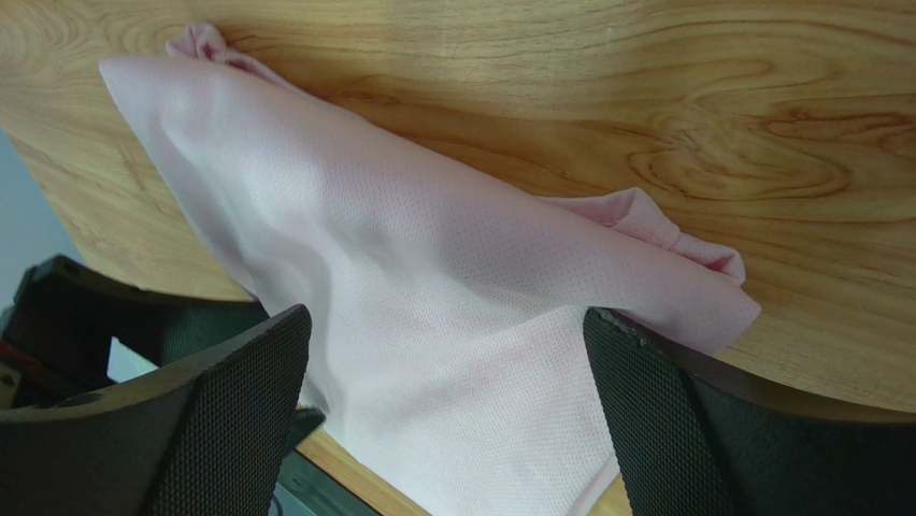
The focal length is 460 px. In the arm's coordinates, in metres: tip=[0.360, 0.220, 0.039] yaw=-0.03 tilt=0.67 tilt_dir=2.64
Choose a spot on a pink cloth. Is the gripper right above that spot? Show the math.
Pink cloth: at (430, 290)
Going straight down, the gripper lands at: (465, 294)
Offset right in the picture ≈ -0.016 m
Offset up in the picture ≈ -0.005 m
Picture right, in the arm's axes = (cos(yaw), sin(yaw)) = (cos(-0.03), sin(-0.03)) = (1.000, -0.030)
Picture up, in the arm's axes = (-sin(yaw), cos(yaw)) = (0.030, 1.000)
Move = offset right × picture right + offset up × picture up = -0.016 × (1.000, -0.030) + (-0.005) × (0.030, 1.000) = (-0.016, -0.005) m
Target = tip + move = (0.360, 0.220) + (-0.016, -0.005) = (0.344, 0.215) m
Distance to move = √((-0.016)² + (-0.005)²) = 0.017 m
Lined up (within 0.02 m)? 0.017 < 0.02, so yes
